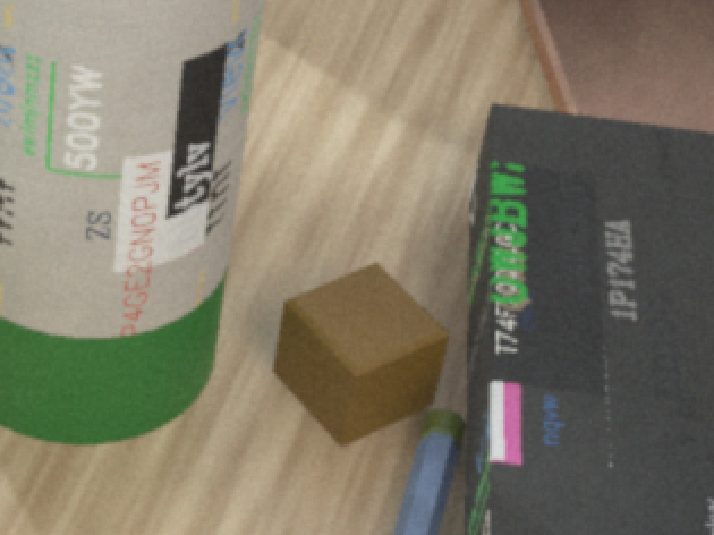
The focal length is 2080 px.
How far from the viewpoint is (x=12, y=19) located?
45.0 centimetres

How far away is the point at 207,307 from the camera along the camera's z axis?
532 millimetres

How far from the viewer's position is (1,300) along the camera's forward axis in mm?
509

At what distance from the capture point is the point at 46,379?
52.2cm

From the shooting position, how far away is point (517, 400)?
52.2 cm

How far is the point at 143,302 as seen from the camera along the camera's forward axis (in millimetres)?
509

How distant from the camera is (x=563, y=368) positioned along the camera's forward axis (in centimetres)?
53.3

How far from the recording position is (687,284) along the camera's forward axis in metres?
0.562
